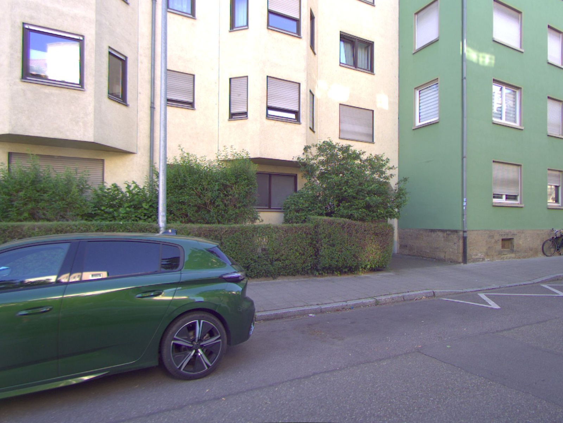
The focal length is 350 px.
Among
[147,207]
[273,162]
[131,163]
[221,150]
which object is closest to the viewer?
[147,207]

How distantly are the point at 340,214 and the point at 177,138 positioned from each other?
5.34 m

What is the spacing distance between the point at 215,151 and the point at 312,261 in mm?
4710

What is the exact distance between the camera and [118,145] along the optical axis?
9.62 meters

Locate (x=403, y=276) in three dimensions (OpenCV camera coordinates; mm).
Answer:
(3216, 1642, 8963)

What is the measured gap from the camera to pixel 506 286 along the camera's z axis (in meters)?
8.47

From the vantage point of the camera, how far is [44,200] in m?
7.58

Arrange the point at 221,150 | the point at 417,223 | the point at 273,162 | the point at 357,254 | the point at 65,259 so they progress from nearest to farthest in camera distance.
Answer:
the point at 65,259 < the point at 357,254 < the point at 221,150 < the point at 273,162 < the point at 417,223

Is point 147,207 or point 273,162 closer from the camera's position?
point 147,207

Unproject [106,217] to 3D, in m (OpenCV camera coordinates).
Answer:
(-3.90, 0.13, 8.00)

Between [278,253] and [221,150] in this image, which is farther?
[221,150]

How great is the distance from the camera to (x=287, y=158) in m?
11.1

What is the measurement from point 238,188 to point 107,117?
379 centimetres

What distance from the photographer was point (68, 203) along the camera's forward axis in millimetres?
7736

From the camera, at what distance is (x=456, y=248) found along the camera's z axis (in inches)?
462

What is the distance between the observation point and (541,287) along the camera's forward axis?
8074mm

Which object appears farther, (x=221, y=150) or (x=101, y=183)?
(x=221, y=150)

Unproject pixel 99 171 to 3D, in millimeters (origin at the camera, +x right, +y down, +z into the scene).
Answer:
(-4960, -1040, 9799)

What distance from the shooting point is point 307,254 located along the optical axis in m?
9.50

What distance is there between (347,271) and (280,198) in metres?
3.86

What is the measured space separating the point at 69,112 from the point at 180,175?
2935 millimetres

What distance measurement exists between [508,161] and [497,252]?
11.5 feet

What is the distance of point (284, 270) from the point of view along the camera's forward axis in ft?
28.7
